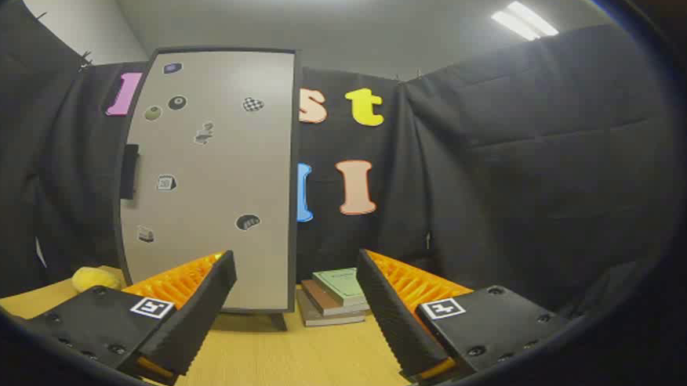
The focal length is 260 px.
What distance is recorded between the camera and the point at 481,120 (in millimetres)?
816

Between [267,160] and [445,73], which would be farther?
[445,73]

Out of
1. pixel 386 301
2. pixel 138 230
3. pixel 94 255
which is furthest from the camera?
pixel 94 255

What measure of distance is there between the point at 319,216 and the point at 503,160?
80.9 cm

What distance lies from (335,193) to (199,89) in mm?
808

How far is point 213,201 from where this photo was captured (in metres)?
0.45

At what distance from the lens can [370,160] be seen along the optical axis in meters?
1.19

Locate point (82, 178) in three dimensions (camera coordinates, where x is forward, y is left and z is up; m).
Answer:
(0.695, 1.136, 0.067)

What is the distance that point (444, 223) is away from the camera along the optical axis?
3.033ft

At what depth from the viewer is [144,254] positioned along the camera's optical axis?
399 millimetres

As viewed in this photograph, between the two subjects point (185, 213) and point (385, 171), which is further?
point (385, 171)

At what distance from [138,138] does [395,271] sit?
544mm

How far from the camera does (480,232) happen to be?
2.670ft

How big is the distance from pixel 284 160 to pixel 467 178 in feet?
2.24

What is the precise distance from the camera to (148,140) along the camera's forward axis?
40.4 centimetres

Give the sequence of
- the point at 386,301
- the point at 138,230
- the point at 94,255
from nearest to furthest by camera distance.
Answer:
the point at 386,301
the point at 138,230
the point at 94,255

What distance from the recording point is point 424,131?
1.03m

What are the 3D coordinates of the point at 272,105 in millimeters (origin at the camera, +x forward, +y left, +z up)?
(495, 141, 209)

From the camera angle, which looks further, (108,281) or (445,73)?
(445,73)

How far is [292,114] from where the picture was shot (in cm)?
50.4

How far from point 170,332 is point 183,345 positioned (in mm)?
14

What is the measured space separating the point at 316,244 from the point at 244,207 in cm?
72.1

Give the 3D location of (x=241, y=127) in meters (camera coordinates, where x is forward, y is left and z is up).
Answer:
(0.474, 0.199, 0.152)
